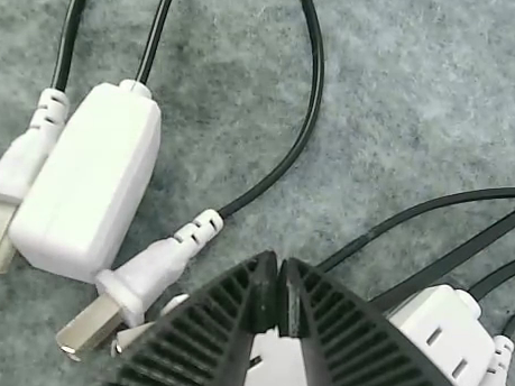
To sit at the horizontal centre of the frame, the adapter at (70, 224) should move right.
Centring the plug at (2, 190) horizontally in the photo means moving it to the right.
